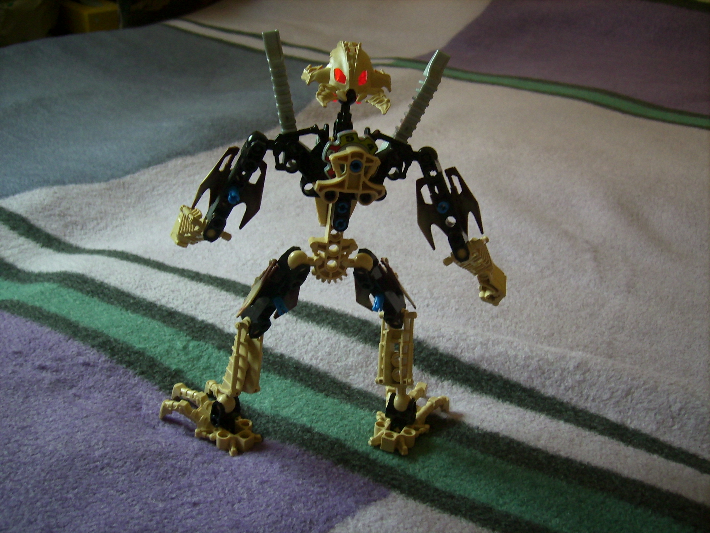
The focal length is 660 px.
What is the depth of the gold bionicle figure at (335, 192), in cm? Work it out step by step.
Edges: (369, 58), (372, 446)
True size ≈ 19.7 cm
Size in pixels = sqrt((372 - 369)^2 + (446 - 58)^2) = 388 px
Depth = focal length * true size / size in pixels = 660 * 19.7 / 388 = 33.5 cm
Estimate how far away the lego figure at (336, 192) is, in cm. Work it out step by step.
Edges: (370, 61), (370, 446)
True size ≈ 19.5 cm
Size in pixels = 446 - 61 = 385 px
Depth = focal length * true size / size in pixels = 660 * 19.5 / 385 = 33.4 cm
